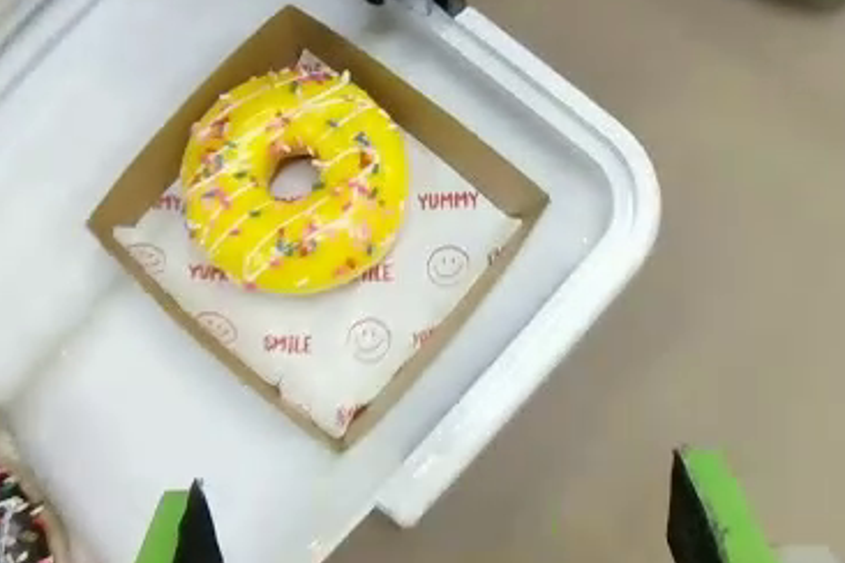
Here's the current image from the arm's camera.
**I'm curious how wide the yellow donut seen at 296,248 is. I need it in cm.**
I'd say 9.1cm.

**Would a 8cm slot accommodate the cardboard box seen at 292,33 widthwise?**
no

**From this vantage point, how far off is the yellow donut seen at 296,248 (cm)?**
31.7cm or so.

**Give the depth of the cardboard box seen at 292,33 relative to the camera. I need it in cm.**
About 35.2cm.

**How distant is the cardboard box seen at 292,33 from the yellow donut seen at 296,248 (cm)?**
About 9.9cm, straight-line.

